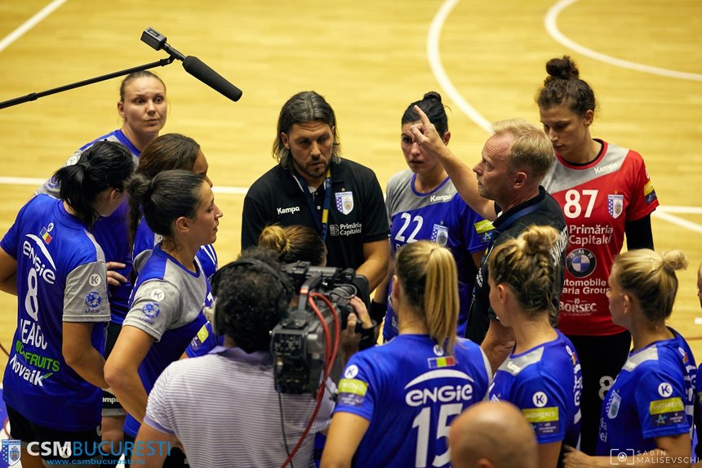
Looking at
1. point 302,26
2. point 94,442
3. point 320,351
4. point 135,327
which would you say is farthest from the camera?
point 302,26

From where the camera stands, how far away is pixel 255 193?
31.7ft

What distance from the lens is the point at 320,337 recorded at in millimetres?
5867

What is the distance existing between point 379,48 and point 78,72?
180 inches

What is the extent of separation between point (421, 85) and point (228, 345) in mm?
16705

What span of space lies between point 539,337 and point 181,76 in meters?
16.6

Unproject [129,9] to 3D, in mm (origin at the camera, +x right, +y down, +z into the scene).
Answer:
(-3310, -3353, 26312)

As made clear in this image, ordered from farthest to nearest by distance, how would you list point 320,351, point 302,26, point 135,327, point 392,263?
point 302,26
point 392,263
point 135,327
point 320,351

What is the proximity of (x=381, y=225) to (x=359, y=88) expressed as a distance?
12770mm

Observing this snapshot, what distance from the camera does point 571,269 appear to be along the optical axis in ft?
31.3

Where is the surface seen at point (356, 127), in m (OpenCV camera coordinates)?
(0.06, -1.24, 20.59)

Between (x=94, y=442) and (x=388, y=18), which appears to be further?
(x=388, y=18)

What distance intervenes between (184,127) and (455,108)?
3.45 m

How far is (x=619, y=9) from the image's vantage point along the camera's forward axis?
27078 mm

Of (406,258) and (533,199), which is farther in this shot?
(533,199)

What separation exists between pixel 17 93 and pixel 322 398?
51.5 feet

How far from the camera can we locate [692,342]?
1341cm

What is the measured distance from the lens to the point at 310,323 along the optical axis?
19.4 feet

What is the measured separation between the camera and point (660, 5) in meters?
27.3

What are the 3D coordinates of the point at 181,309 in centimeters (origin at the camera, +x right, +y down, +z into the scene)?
(-73, 33, 759)

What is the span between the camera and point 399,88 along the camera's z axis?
22484mm

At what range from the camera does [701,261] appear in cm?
1509
